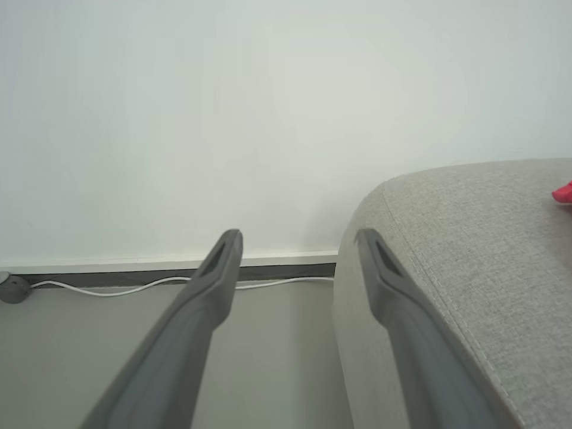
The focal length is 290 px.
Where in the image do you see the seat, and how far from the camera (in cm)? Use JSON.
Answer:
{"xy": [474, 268], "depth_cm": 18.3}

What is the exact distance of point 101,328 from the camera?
1.661 ft

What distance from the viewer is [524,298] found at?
6.18 inches

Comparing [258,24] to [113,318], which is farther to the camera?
[113,318]

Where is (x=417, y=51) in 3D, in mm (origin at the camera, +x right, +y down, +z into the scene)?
(166, -206, 365)

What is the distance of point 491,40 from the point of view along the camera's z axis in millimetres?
357

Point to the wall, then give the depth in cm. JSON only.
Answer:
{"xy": [207, 118], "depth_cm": 41.6}

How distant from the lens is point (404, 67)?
377 millimetres

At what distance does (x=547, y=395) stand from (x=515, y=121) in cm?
42.8

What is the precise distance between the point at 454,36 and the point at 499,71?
0.274 feet

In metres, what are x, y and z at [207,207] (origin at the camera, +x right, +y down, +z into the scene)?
(-0.134, -0.012, 0.501)

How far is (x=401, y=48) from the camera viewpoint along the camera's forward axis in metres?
0.364

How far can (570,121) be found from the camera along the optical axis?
41.7 cm

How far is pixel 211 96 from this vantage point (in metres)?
0.400

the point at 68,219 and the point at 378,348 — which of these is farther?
the point at 68,219

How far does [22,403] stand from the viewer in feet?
1.340

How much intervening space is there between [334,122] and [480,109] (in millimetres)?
208

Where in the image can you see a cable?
[134,290]

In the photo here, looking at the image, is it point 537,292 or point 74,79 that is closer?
point 537,292

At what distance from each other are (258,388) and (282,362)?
1.95 inches
